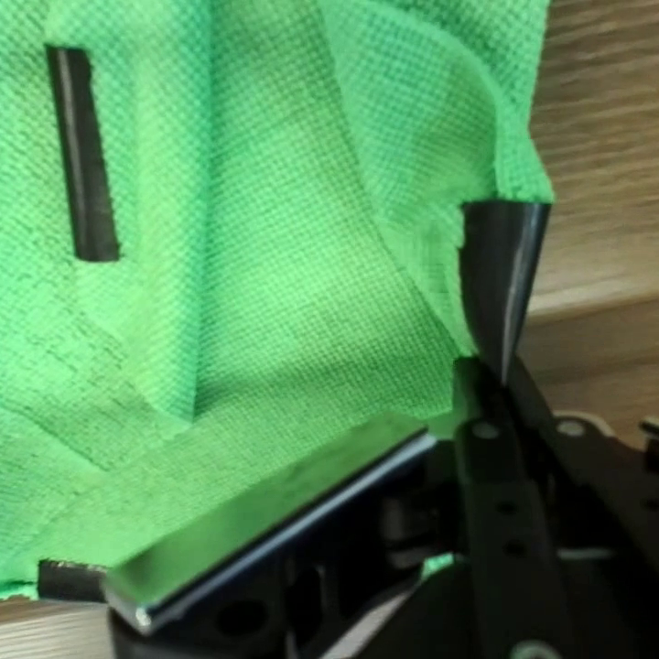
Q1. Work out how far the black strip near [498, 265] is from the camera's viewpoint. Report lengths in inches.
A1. 5.4 in.

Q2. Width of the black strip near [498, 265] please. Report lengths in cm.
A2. 1.4 cm.

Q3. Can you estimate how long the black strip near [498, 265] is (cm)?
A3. 3.4 cm.

